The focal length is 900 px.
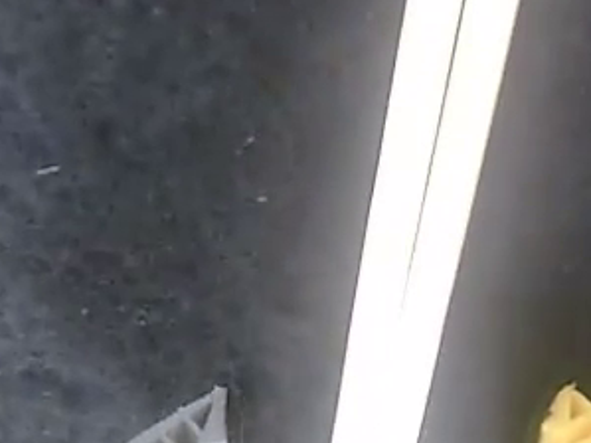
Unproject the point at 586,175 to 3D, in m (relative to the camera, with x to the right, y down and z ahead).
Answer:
(0.035, -0.006, 0.108)

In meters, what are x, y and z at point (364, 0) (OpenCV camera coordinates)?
(0.008, -0.025, 0.104)

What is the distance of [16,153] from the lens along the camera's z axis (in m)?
0.114

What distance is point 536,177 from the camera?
10.9 centimetres

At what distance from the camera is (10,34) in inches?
4.31

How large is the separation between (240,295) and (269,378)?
0.013m

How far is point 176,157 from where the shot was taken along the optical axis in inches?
4.41

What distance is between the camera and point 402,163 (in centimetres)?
11.0

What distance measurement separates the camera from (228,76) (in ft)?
0.356

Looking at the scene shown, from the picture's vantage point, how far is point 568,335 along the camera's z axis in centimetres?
11.4

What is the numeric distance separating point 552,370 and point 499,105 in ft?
0.117

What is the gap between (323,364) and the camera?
0.119 metres

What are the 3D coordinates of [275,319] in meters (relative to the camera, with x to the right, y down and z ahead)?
(-0.003, 0.013, 0.117)

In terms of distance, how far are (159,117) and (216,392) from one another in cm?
3.8

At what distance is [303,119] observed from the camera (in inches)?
4.30

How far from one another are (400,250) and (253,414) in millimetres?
31

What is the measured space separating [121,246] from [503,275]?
49 millimetres

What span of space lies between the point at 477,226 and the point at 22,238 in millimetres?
58
